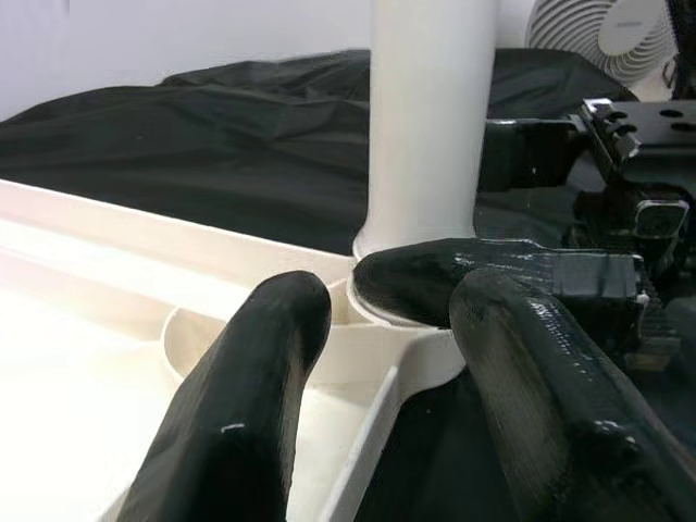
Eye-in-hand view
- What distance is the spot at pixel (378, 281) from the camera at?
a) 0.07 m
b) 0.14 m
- b) 0.14 m
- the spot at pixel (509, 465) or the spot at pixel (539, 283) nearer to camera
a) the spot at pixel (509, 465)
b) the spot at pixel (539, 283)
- a) the spot at pixel (509, 465)
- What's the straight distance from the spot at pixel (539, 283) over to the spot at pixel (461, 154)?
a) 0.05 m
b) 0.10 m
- a) 0.05 m
